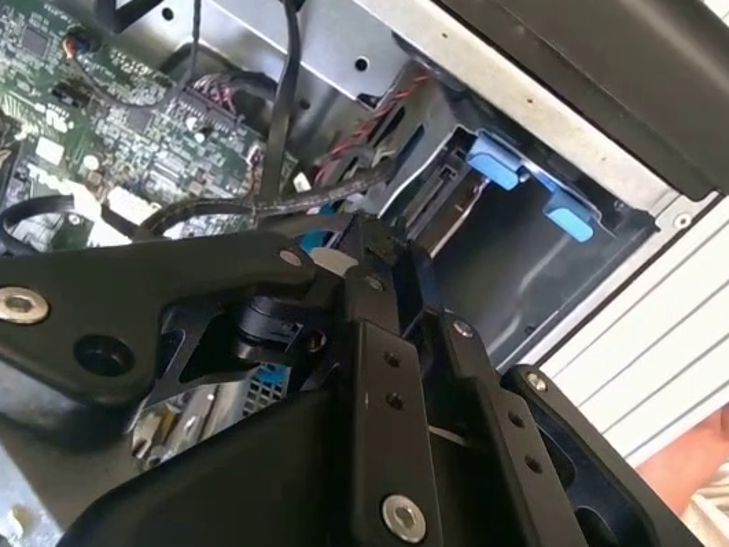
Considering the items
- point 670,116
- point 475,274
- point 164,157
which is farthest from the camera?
point 164,157

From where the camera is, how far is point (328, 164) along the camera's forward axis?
0.251 meters

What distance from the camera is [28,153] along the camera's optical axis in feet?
1.003

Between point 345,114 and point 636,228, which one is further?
point 345,114

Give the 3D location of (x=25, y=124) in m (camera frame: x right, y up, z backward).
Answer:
(-0.186, 0.082, -0.297)

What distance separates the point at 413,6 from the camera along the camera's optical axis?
0.427ft

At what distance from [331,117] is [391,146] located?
0.359 feet

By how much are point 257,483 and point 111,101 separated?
0.915 feet

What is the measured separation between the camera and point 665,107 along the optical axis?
14.1 centimetres

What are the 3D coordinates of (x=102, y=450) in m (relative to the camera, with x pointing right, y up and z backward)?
(-0.033, -0.022, -0.068)

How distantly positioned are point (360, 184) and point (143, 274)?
121 mm

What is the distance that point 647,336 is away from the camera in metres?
0.397

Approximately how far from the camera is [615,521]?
3.65 inches

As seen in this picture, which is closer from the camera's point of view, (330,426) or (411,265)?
(330,426)

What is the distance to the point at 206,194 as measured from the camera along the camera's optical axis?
0.317 meters

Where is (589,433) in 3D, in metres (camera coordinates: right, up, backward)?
(0.045, -0.032, -0.106)

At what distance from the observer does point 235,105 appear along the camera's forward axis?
0.291 meters

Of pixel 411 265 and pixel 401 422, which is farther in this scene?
pixel 411 265

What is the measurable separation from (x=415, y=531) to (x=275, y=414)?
0.027m

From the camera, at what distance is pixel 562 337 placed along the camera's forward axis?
0.185 metres

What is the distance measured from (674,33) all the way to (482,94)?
0.049 meters

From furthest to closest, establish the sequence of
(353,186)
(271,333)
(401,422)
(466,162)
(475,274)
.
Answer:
(475,274) → (353,186) → (466,162) → (271,333) → (401,422)
